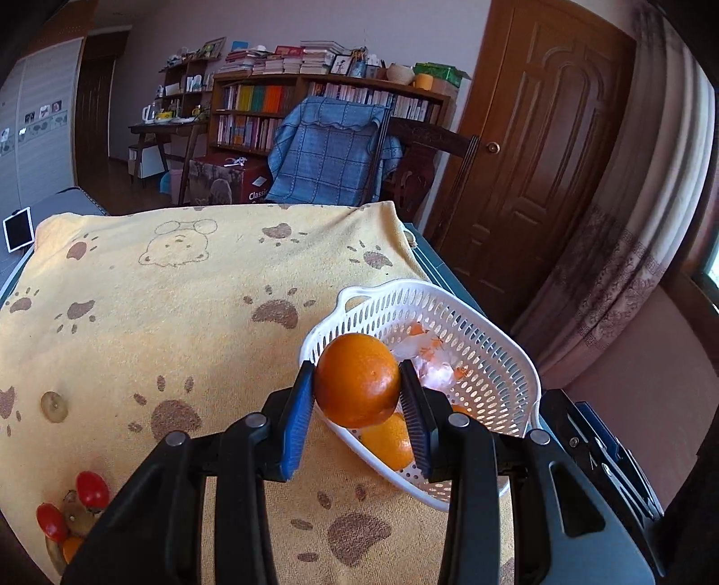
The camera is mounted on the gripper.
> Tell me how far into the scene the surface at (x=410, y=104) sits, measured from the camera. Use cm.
~106.7 cm.
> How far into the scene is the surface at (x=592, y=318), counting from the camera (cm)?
~78.7 cm.
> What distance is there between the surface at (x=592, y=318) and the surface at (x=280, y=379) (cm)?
~113.9 cm.
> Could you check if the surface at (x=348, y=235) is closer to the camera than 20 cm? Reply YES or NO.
NO.
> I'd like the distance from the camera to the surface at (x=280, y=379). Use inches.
~8.5 in.
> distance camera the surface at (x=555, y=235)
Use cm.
~118.6 cm.
